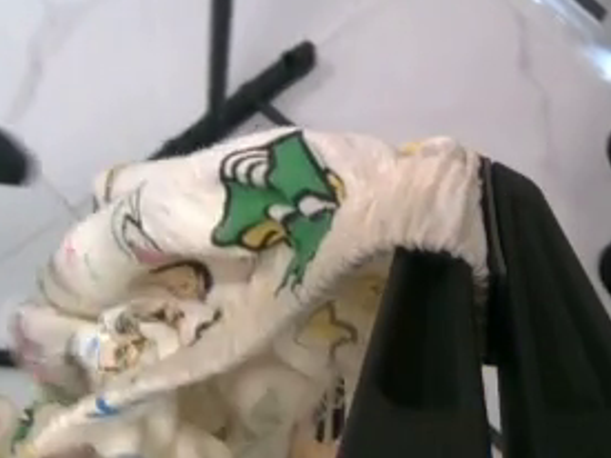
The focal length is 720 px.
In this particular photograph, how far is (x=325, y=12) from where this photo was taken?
3.911ft

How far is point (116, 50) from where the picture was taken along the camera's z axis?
110.9 centimetres

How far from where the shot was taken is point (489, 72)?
3.900 ft

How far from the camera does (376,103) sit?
1.13 metres

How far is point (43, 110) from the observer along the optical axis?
1051 mm

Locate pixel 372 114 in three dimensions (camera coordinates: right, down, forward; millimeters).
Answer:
(106, -180, 1121)

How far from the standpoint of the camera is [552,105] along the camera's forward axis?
3.865ft

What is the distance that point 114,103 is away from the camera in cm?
107.1

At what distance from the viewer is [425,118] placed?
1133 mm

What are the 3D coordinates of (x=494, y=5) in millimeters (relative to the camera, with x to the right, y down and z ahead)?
(339, -402, 1250)

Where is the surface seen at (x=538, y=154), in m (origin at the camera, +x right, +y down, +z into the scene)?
(0.381, -0.122, 1.134)

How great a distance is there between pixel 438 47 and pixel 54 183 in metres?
0.63

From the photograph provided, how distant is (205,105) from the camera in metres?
1.09

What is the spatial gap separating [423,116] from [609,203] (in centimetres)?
33.5

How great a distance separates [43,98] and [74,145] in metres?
0.09
